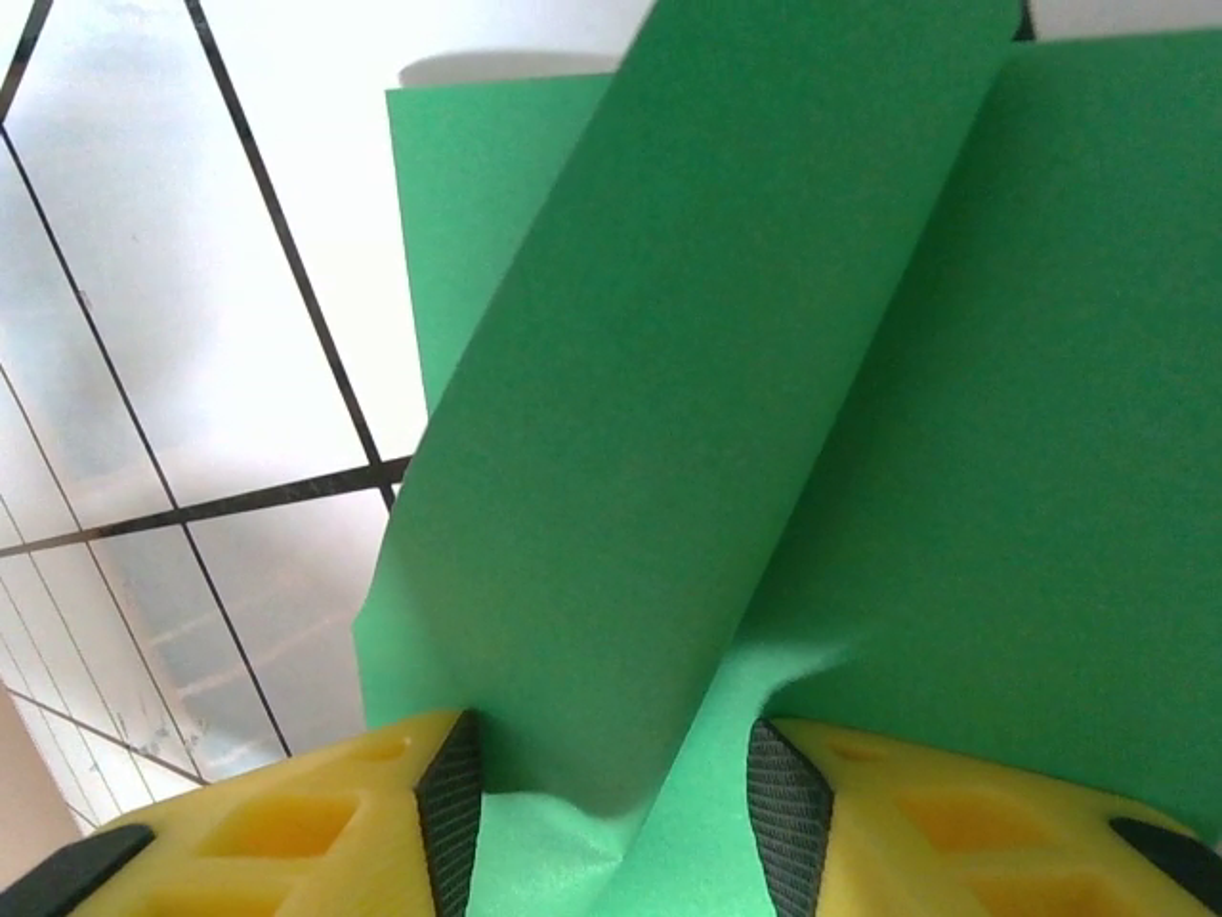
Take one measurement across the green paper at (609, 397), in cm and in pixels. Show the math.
True size: about 3.6 cm
Edges: (475, 334), (800, 486)
Size in the image = sqrt((800 - 475)^2 + (486 - 334)^2) = 359 px
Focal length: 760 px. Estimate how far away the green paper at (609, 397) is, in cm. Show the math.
Depth = focal length * true size / size in the image = 760 * 3.6 / 359 = 7.6 cm
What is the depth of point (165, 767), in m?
0.31
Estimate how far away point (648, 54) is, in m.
0.06
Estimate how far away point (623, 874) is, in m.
0.11
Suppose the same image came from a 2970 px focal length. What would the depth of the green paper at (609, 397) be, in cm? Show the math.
Depth = focal length * true size / size in the image = 2970 * 3.6 / 359 = 29.8 cm
